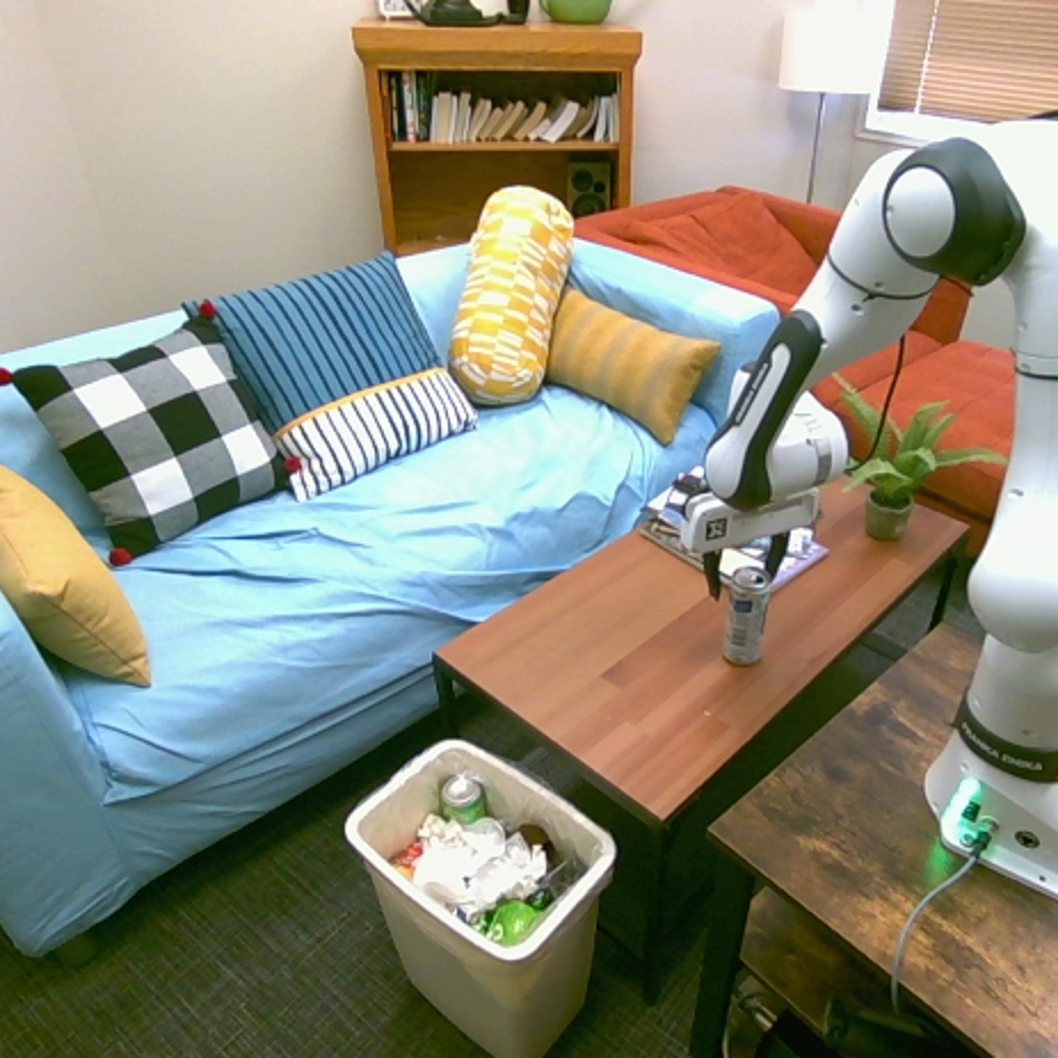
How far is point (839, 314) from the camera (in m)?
0.885
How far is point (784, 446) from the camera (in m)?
1.028
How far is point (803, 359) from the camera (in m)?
0.906
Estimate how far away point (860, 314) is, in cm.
87.6
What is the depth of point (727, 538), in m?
1.218
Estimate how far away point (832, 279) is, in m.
0.882
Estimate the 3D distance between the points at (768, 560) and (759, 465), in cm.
33.2
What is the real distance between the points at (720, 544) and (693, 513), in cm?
6.8
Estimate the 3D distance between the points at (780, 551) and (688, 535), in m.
0.162
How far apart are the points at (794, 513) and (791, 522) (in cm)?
1.5
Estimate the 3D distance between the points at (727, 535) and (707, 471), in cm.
18.2
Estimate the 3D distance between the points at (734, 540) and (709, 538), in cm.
4.2
